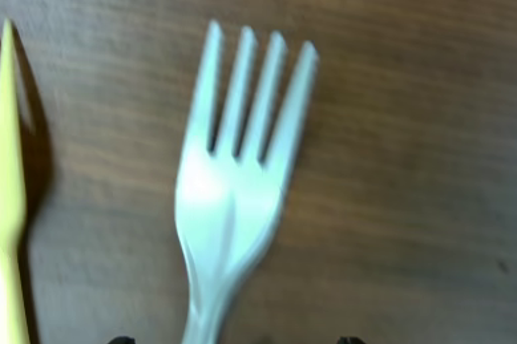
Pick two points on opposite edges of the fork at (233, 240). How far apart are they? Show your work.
Actual size ≈ 2.5 cm
Endpoints: (177, 229), (267, 247)
Size in pixels = √((267 - 177)² + (247 - 229)²) = 92 px
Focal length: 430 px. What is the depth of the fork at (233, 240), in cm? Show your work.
Distance from the camera = focal length × actual size / size in pixels = 430 × 2.5 / 92 = 11.7 cm
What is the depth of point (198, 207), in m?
0.112
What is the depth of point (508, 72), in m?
0.104
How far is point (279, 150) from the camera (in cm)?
10.9
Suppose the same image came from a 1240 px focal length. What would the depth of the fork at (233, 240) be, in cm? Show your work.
Distance from the camera = focal length × actual size / size in pixels = 1240 × 2.5 / 92 = 33.7 cm
